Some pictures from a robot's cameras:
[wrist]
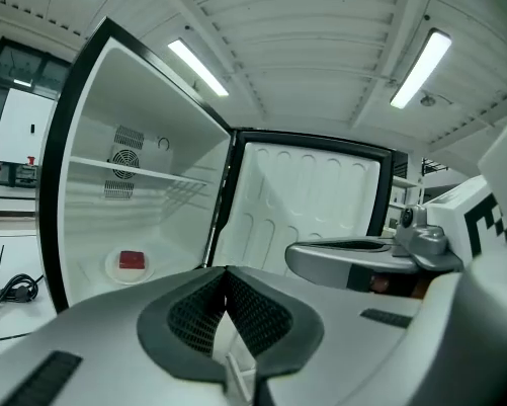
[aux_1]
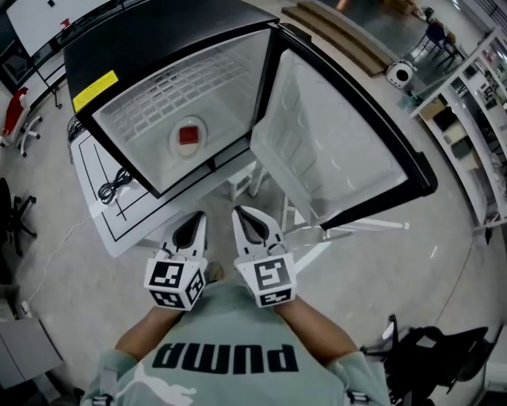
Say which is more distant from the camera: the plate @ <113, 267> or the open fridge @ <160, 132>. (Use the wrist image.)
That's the open fridge.
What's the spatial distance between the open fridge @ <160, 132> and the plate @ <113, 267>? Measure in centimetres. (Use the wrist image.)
Looks like 41.0 centimetres.
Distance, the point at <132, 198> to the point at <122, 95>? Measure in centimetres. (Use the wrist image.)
Roughly 29.7 centimetres in a straight line.
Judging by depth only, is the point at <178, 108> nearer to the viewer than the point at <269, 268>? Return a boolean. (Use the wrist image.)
true
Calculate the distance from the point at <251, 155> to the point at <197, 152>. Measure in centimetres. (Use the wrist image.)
Around 18.4 centimetres, point to point.
